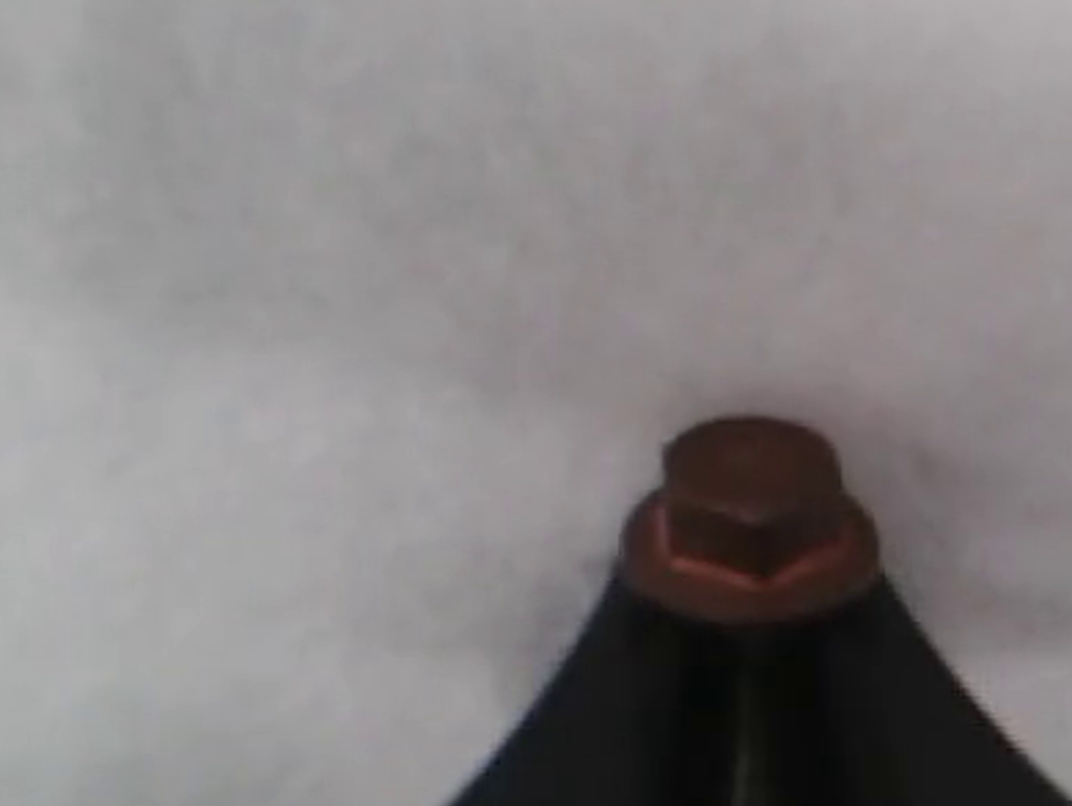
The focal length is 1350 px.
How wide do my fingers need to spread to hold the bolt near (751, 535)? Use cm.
2.0 centimeters.
